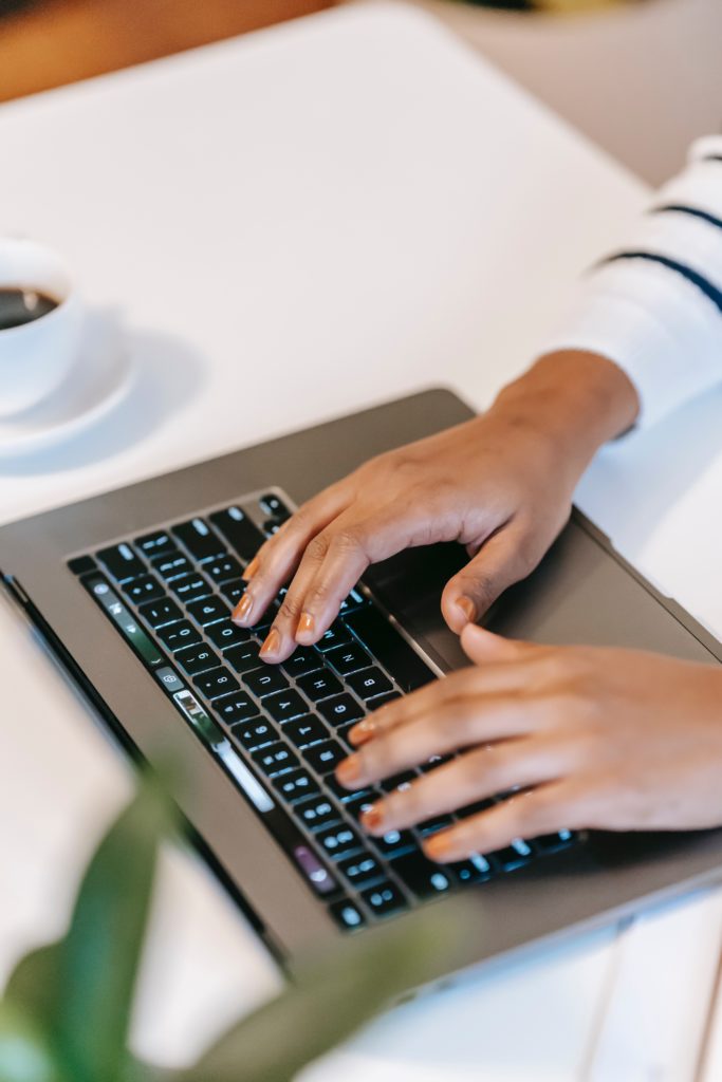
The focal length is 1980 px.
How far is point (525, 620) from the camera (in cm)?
104.9
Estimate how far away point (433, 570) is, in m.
1.082
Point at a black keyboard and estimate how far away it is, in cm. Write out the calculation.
Position in the image: (284, 705)
Edges: (142, 536), (441, 895)
Size in the image = √((441 − 142)² + (895 − 536)²) = 467 px
Actual size ≈ 23.5 cm
Distance from the camera = focal length × actual size / size in the image = 1980 × 23.5 / 467 = 99.6 cm
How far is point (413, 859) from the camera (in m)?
0.918
